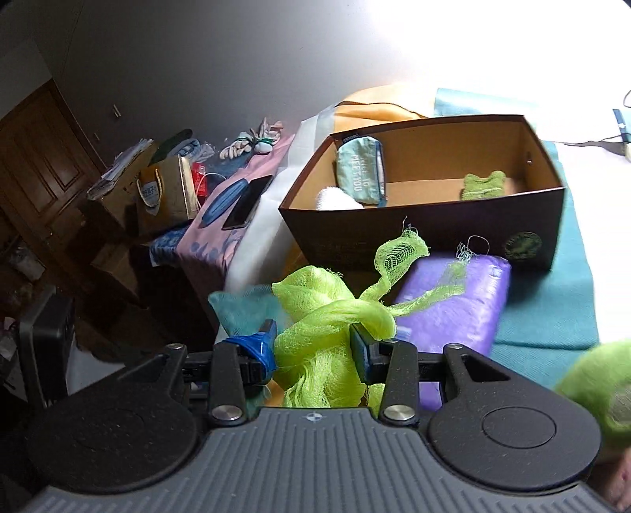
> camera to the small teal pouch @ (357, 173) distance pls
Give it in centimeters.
46.1 centimeters
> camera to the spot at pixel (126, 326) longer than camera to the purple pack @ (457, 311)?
yes
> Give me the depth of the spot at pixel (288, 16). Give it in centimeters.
55.9 centimeters
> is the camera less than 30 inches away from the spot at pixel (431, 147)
yes
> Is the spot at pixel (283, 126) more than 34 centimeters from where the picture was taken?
yes
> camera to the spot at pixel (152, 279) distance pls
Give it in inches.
43.4 inches
